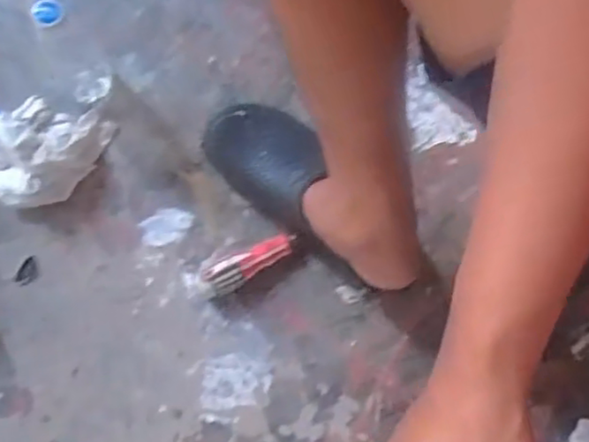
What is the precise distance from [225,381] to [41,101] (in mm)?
386

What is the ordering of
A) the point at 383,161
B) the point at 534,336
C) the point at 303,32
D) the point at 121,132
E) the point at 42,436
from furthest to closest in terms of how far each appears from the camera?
the point at 121,132 > the point at 42,436 > the point at 383,161 > the point at 303,32 > the point at 534,336

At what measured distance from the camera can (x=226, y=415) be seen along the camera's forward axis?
27.30 inches

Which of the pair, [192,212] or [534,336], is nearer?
[534,336]

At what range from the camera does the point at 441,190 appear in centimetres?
75.7

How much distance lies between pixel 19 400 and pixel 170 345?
0.172 metres

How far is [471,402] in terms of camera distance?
309mm

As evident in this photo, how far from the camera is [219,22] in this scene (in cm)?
79.2

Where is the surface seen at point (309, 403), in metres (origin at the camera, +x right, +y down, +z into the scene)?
(0.016, 0.201, 0.703)

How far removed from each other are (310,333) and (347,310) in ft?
0.160

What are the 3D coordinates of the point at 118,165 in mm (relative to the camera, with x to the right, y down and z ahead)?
(-206, -65, 740)

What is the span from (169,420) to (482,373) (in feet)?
1.522

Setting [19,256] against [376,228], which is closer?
[376,228]

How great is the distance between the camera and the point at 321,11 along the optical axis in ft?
1.388

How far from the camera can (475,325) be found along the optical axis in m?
0.314

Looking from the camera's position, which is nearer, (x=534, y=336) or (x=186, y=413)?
(x=534, y=336)

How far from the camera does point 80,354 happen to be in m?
0.697

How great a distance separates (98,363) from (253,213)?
24.1 cm

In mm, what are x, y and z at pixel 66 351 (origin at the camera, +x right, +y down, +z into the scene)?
(-251, 144, 698)

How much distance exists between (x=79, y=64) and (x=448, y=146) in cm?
45.4

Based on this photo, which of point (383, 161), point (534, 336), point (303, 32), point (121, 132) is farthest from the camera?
point (121, 132)

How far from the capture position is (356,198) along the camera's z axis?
1.818 feet

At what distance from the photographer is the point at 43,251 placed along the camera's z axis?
0.718 metres
